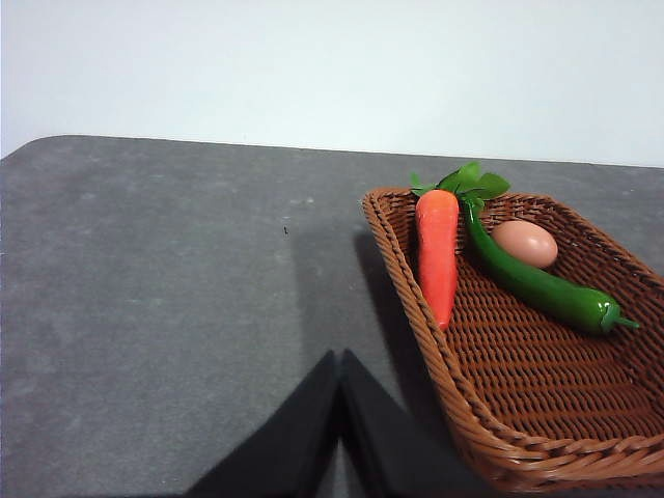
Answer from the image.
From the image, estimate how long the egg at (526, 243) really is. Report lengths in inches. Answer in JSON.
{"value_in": 2.2}
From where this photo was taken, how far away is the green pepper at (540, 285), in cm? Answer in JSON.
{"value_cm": 36.8}
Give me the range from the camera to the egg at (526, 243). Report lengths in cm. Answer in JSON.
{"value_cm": 41.1}
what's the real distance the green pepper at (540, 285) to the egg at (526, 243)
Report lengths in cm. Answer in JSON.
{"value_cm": 5.5}
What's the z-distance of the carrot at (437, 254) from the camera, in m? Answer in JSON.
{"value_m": 0.367}
